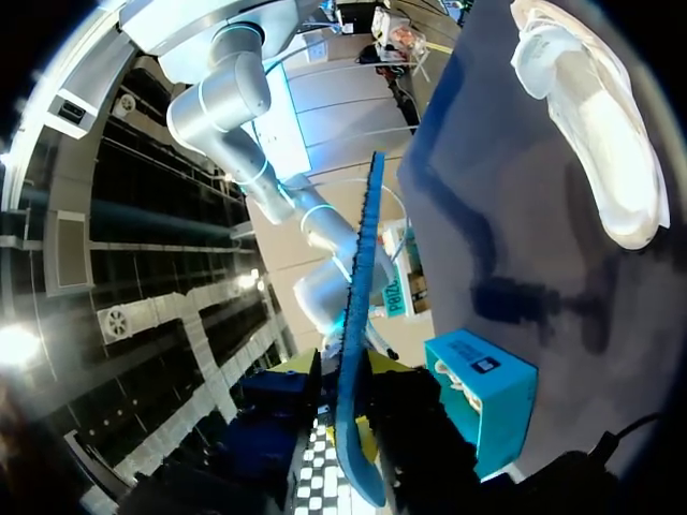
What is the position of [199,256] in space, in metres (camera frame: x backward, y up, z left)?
(-5.020, 0.152, 3.663)

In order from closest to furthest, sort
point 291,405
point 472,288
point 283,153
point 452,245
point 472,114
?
1. point 291,405
2. point 472,114
3. point 472,288
4. point 452,245
5. point 283,153

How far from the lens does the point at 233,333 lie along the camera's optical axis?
5.60 meters

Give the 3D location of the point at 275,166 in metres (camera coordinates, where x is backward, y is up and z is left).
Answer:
(-1.751, 0.816, 0.563)

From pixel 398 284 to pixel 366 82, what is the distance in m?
2.24

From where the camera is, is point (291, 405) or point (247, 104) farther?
point (247, 104)

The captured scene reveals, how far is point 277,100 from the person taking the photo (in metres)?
1.40

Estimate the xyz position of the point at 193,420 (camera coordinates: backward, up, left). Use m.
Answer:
(-3.314, -3.493, 3.285)

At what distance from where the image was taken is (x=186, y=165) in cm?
481.4

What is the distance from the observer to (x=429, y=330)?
7.996ft

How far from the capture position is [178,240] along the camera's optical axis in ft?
14.62

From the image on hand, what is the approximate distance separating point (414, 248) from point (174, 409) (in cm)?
531.5

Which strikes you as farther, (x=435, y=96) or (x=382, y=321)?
(x=382, y=321)

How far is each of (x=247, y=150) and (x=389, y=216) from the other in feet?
5.93

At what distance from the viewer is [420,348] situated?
248.4 cm

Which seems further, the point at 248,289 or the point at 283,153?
the point at 248,289

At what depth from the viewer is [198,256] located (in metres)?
4.98

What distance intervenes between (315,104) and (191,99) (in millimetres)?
2239

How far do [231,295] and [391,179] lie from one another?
557.8 centimetres

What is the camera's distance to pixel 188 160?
4.87 meters

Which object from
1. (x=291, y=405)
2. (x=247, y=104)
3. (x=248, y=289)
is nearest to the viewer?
(x=291, y=405)

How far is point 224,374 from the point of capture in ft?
15.74

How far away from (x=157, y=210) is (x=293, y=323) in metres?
4.39
